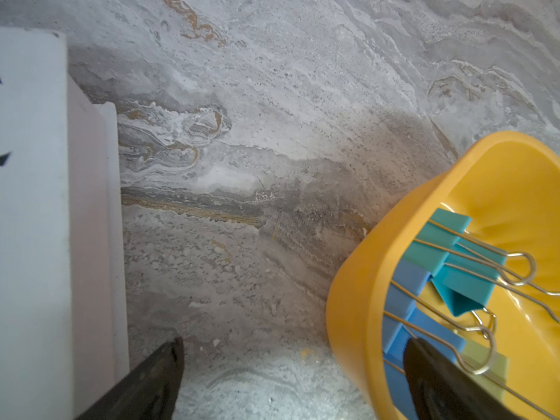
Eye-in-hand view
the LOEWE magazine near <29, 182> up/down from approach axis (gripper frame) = up 6.1 centimeters
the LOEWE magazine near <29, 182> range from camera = 7.8 centimeters
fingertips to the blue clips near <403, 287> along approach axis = 3.8 centimeters
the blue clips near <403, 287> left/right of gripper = right
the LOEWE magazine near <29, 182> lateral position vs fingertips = left 8.9 centimeters
